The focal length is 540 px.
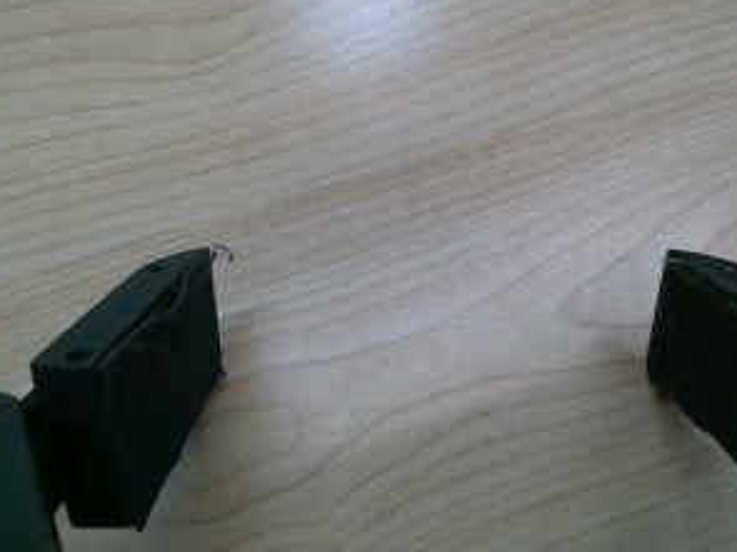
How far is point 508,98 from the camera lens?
128mm

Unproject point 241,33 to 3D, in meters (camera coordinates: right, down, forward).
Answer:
(-0.033, -0.063, 0.140)

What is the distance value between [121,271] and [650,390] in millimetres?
105

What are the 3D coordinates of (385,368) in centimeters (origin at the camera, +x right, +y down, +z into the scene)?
(0.3, 1.7, 10.0)

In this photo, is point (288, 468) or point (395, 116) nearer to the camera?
point (288, 468)

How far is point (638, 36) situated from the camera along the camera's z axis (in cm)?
13.7

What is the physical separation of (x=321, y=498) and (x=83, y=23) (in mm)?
135

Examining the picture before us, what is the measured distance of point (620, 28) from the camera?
0.138 metres

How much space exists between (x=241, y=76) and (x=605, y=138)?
0.088m

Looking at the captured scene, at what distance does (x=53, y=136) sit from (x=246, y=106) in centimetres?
4.5

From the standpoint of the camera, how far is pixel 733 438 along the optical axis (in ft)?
0.238

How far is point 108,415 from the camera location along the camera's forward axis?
62 millimetres

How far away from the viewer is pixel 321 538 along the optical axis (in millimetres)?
88

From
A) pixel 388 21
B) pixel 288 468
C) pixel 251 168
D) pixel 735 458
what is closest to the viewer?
pixel 735 458

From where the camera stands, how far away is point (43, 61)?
137mm

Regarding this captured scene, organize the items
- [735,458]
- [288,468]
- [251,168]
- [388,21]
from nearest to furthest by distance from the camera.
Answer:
1. [735,458]
2. [288,468]
3. [251,168]
4. [388,21]

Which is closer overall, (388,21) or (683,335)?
(683,335)

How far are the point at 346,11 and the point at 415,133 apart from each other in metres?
0.046

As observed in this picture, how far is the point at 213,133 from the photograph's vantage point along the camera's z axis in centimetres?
12.5

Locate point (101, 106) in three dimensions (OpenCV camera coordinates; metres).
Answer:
(-0.064, -0.041, 0.130)

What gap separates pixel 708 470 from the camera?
9.1 centimetres

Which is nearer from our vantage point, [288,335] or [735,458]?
[735,458]

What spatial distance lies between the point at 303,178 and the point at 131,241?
0.126ft
